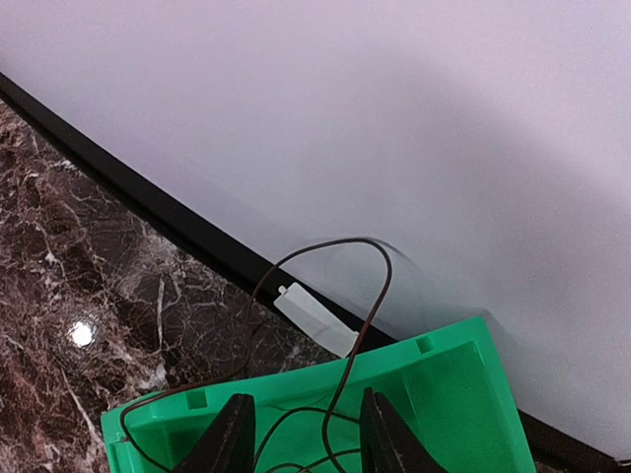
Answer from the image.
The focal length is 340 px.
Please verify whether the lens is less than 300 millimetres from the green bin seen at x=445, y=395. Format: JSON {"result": true}
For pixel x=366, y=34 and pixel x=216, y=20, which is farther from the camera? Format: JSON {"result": "pixel x=216, y=20"}
